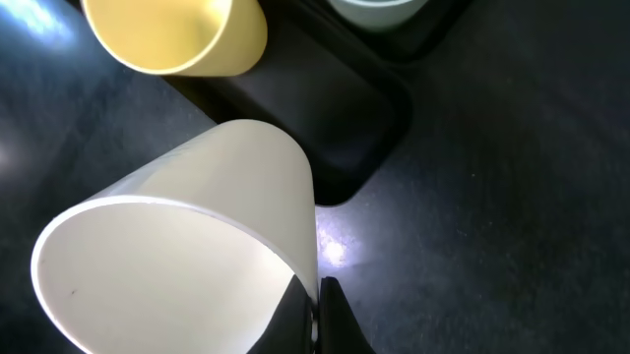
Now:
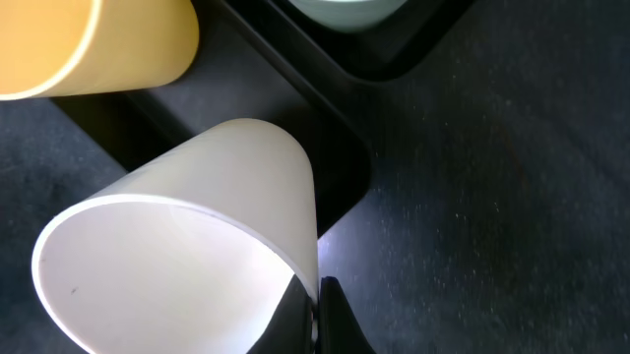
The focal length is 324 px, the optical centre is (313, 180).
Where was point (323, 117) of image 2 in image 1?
[361, 98]
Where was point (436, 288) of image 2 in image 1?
[457, 237]
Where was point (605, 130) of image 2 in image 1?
[591, 98]
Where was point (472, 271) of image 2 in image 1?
[487, 221]
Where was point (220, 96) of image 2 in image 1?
[282, 86]
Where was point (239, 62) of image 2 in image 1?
[296, 59]
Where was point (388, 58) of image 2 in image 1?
[411, 50]
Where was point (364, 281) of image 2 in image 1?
[397, 232]
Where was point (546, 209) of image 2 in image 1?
[546, 166]
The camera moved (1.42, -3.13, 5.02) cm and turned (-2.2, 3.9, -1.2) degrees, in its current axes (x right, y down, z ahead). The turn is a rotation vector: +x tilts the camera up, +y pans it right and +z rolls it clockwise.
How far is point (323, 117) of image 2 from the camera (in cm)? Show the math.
Same point in image 1: (361, 98)
Lens distortion: small
Corrected for the turn = (361, 98) rotated by (2.2, -3.9, 1.2) degrees = (341, 86)
Disparity in y = 86 - 117 = -31 px
Pixels from centre = 86 - 180 = -94 px
Depth = (focal length · move down - pixels from centre · move ahead) / disparity = (324 · (-3.13) - (-94) · 5.02) / (-31) = (-1014.12 - (-471.88)) / (-31) = -542.24 / (-31) = 17.5 cm
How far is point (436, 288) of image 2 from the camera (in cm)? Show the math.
Same point in image 1: (457, 237)
Lens distortion: small
Corrected for the turn = (457, 237) rotated by (2.2, -3.9, 1.2) degrees = (430, 226)
Disparity in y = 226 - 288 = -62 px
Pixels from centre = 226 - 180 = 46 px
Depth = (focal length · move down - pixels from centre · move ahead) / disparity = (324 · (-3.13) - 46 · 5.02) / (-62) = (-1014.12 - 230.92) / (-62) = -1245.04 / (-62) = 20.1 cm
